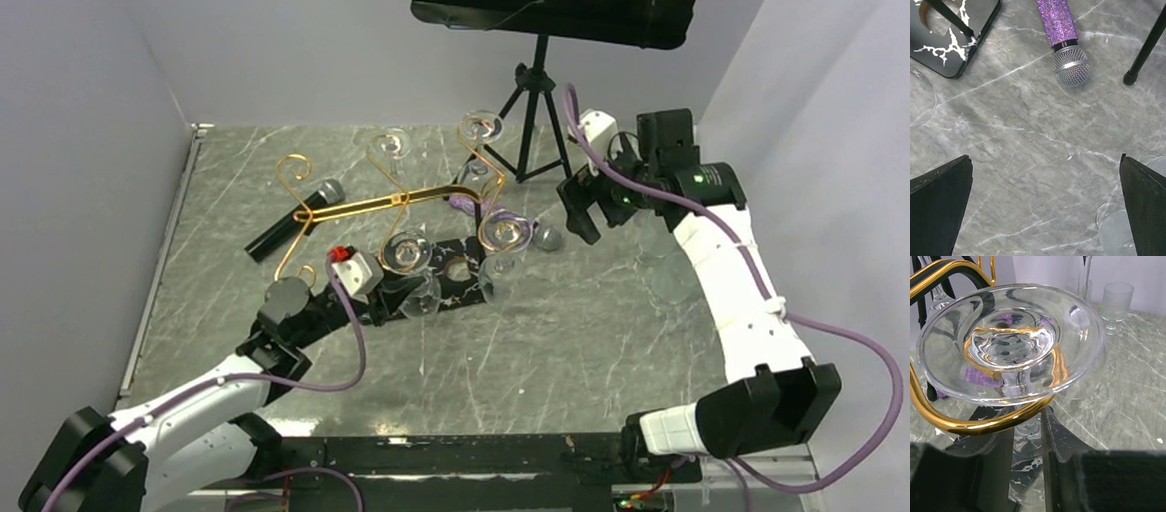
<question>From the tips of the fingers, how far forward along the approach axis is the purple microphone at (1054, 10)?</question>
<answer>~258 millimeters</answer>
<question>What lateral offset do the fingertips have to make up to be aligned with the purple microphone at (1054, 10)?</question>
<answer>right: 2 millimeters</answer>
